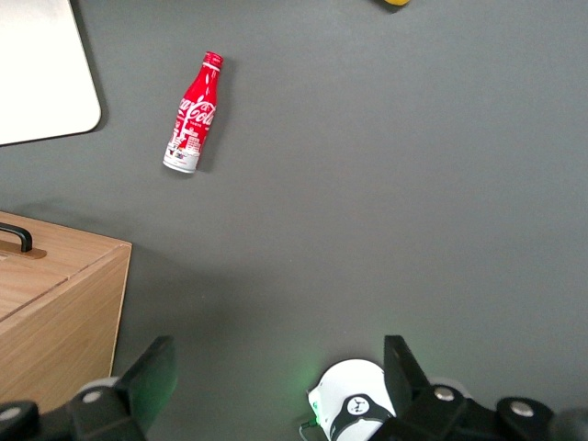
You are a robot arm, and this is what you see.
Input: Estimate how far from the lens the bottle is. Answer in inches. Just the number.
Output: 21.0
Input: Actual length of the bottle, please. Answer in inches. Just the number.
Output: 7.4
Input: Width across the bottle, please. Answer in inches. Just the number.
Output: 2.0
